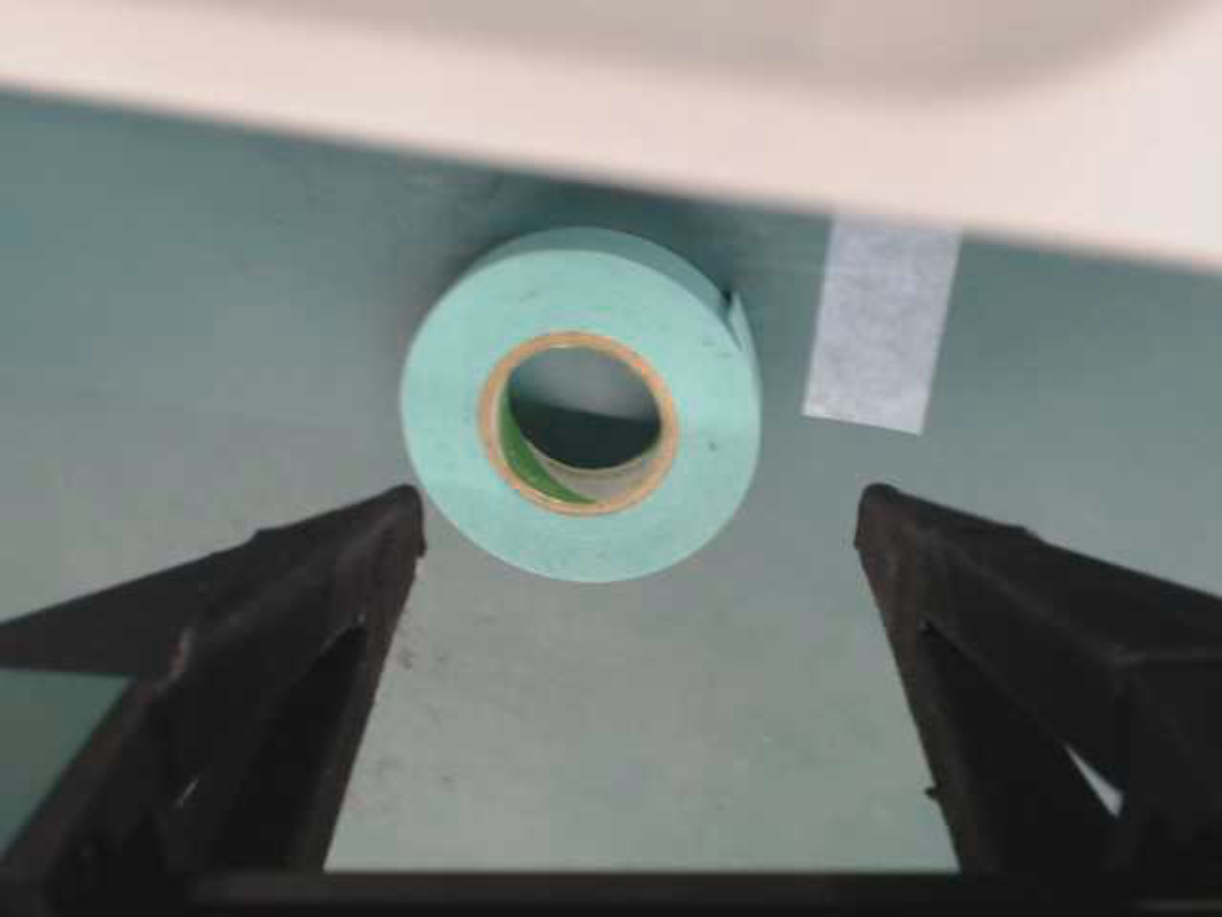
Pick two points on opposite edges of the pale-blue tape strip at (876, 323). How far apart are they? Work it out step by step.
True size ~ 1.8 cm
Edges: (815, 314), (942, 334)
Apparent size = sqrt((942 - 815)**2 + (334 - 314)**2) = 129 px
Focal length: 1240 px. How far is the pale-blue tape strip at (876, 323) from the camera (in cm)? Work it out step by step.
Distance = focal length * true size / apparent size = 1240 * 1.8 / 129 = 17.3 cm
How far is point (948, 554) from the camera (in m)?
0.130
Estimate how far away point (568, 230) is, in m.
0.176
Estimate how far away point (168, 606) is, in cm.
10.6
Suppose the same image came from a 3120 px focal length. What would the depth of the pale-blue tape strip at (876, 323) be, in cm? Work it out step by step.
Distance = focal length * true size / apparent size = 3120 * 1.8 / 129 = 43.5 cm
